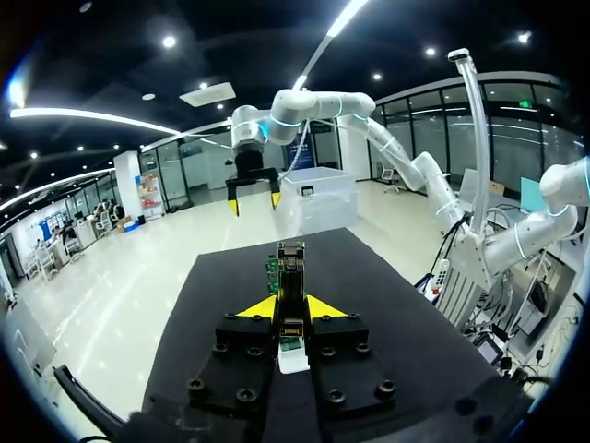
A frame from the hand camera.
what depth is the point at (424,256) at
Give it in cm.
183 centimeters.

I'm trying to tell which is farther from the camera, the optical module located at (292,278) or the point at (343,190).
The point at (343,190).

Where along the depth axis is the point at (410,151), counting from the camera (cm)?
380 centimeters.

quick q: the point at (306,151) under 1000 centimeters from the cam?
Yes.

What's the depth of the point at (339,62) in this frame (cm)?
239 centimeters.

